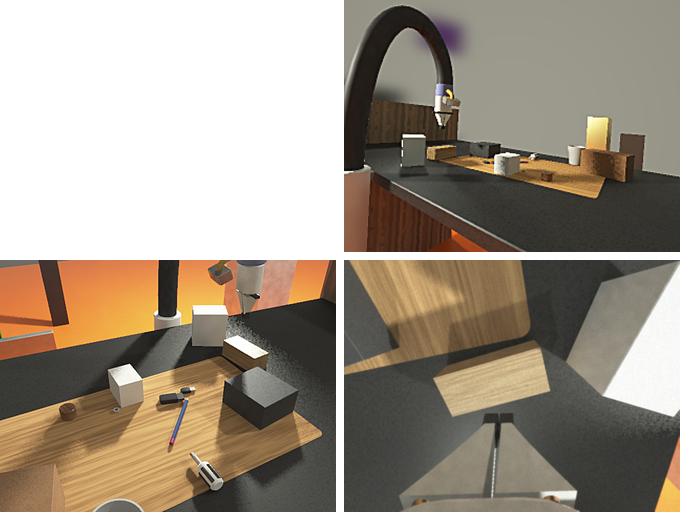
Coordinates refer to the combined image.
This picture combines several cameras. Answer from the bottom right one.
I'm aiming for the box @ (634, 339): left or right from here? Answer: right
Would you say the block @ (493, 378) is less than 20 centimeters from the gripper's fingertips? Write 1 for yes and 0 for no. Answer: 1
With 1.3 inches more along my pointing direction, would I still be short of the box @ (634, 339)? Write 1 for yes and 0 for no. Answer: 0
